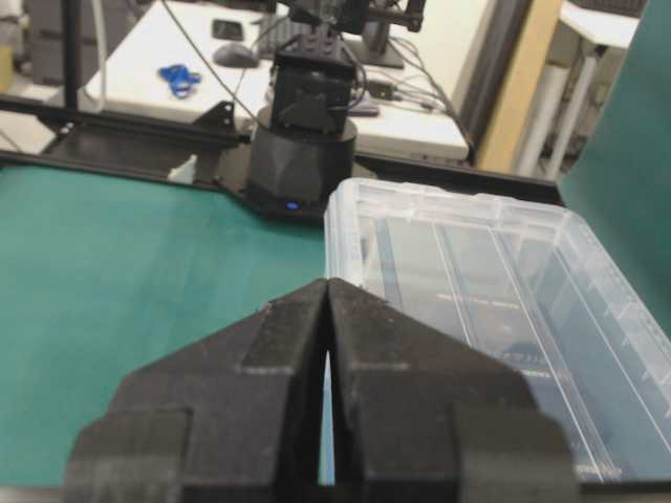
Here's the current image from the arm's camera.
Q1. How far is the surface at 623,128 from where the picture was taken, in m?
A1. I'd estimate 0.839 m.

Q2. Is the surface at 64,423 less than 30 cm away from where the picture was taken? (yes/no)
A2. No

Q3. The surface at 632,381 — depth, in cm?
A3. Close to 40.2 cm.

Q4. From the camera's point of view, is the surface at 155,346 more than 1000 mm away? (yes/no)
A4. No

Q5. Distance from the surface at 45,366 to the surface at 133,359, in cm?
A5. Close to 6.7 cm.

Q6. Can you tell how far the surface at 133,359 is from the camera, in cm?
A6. Approximately 56.1 cm.

